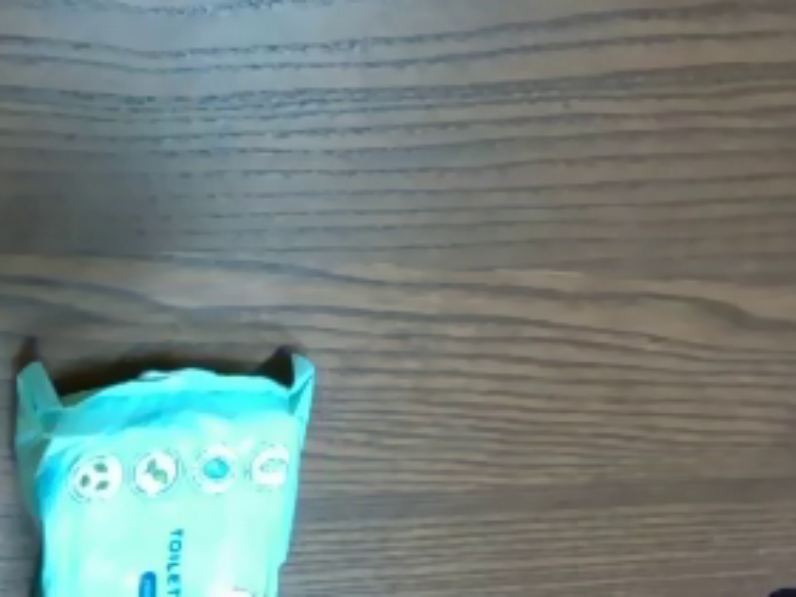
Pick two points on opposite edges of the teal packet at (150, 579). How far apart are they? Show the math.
Actual size: about 6.3 cm
Opposite edges: (42, 576), (277, 583)
Size in the image = sqrt((277 - 42)^2 + (583 - 576)^2) = 235 px
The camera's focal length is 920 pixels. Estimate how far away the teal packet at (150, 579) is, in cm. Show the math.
Depth = focal length * actual size / size in the image = 920 * 6.3 / 235 = 24.7 cm
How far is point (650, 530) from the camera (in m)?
0.33
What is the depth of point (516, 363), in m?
0.28
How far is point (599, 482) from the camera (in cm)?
31.3
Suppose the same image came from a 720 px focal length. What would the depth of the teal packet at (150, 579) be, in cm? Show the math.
Depth = focal length * actual size / size in the image = 720 * 6.3 / 235 = 19.3 cm
